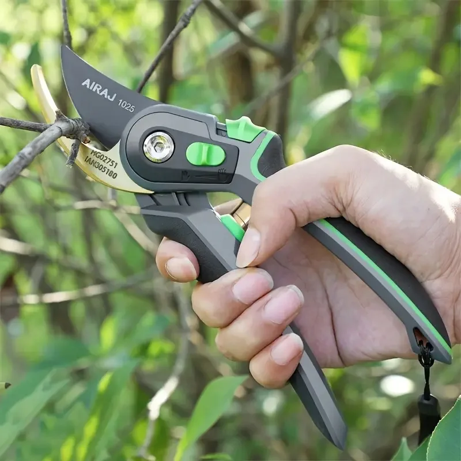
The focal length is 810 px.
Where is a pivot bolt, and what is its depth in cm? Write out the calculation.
Location: (158, 147)
Edges: (148, 159), (168, 134)
Apparent size = sqrt((168 - 148)^2 + (159 - 134)^2) = 32 px
True size ≈ 1.3 cm
Depth = focal length * true size / apparent size = 810 * 1.3 / 32 = 32.9 cm
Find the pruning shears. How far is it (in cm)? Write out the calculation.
Location: (189, 218)
Edges: (34, 65), (449, 362)
Apparent size = sqrt((449 - 34)^2 + (362 - 65)^2) = 510 px
True size ≈ 20.7 cm
Depth = focal length * true size / apparent size = 810 * 20.7 / 510 = 32.9 cm
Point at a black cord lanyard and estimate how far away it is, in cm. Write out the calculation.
Location: (426, 397)
Edges: (421, 340), (423, 441)
Apparent size = sqrt((423 - 421)^2 + (441 - 340)^2) = 101 px
True size ≈ 4.2 cm
Depth = focal length * true size / apparent size = 810 * 4.2 / 101 = 33.7 cm
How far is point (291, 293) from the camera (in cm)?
34.4
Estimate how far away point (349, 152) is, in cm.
33.9
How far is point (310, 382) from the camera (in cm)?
32.7
